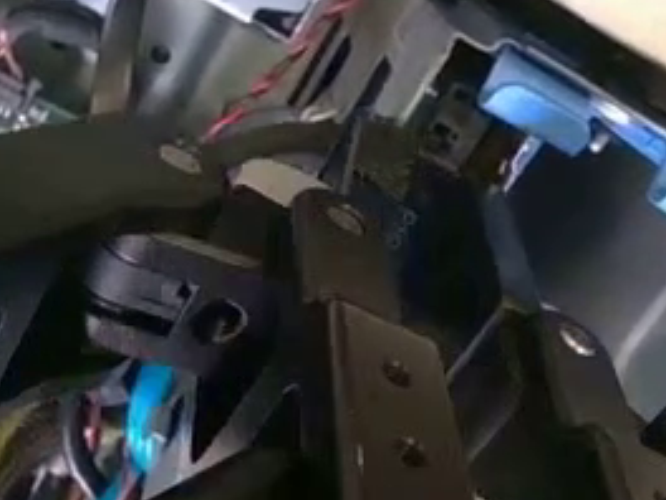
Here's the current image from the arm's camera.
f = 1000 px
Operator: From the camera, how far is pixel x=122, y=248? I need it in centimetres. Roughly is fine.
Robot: It's roughly 10 centimetres from the lens.
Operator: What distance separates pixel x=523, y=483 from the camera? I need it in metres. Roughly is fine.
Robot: It's about 0.10 metres away.
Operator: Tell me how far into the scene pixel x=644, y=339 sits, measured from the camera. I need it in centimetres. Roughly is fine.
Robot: Pixel x=644, y=339 sits about 19 centimetres away.
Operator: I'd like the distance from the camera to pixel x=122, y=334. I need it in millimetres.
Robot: The camera is 103 millimetres from pixel x=122, y=334.
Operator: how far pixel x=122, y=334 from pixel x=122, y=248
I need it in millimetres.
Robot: Around 9 millimetres, point to point.
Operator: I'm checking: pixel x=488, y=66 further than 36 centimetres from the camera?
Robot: No
